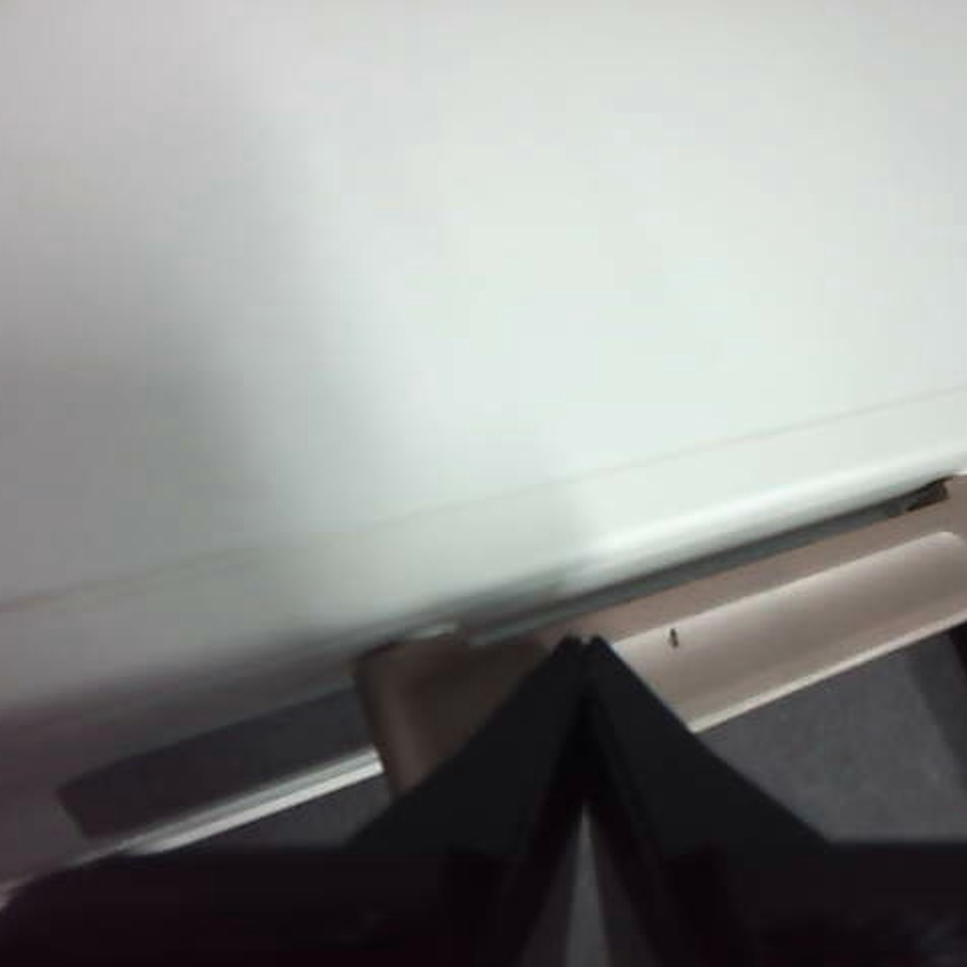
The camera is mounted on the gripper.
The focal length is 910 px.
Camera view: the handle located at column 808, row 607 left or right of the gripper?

right

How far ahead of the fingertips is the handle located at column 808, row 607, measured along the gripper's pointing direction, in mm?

33 mm

